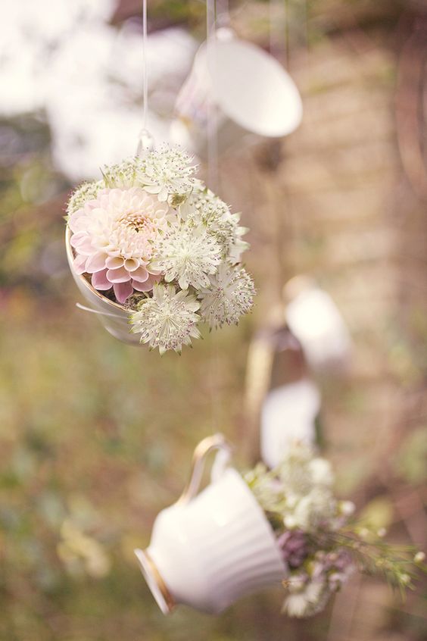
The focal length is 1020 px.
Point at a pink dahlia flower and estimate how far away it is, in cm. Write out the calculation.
Pixel: (118, 239)
Opposite edges: (104, 290), (132, 187)
Size in the image = sqrt((132 - 104)^2 + (290 - 187)^2) = 107 px
True size ≈ 4.7 cm
Distance from the camera = focal length * true size / size in the image = 1020 * 4.7 / 107 = 44.8 cm
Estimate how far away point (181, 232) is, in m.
0.438
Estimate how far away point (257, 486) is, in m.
0.567
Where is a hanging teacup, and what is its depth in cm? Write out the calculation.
Pixel: (157, 251)
Opposite edges: (110, 167), (200, 335)
Size in the image = sqrt((200 - 110)^2 + (335 - 167)^2) = 191 px
True size ≈ 8.3 cm
Distance from the camera = focal length * true size / size in the image = 1020 * 8.3 / 191 = 44.3 cm
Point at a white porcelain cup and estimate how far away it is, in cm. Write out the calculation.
Pixel: (210, 542)
Opposite edges: (192, 607), (222, 437)
Size in the image = sqrt((222 - 192)^2 + (607 - 437)^2) = 173 px
True size ≈ 9.1 cm
Distance from the camera = focal length * true size / size in the image = 1020 * 9.1 / 173 = 53.7 cm
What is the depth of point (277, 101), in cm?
74.9
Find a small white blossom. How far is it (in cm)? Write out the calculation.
Pixel: (156, 173)
Opposite edges: (103, 172), (199, 181)
Size in the image = sqrt((199 - 103)^2 + (181 - 172)^2) = 96 px
True size ≈ 4.2 cm
Distance from the camera = focal length * true size / size in the image = 1020 * 4.2 / 96 = 44.6 cm
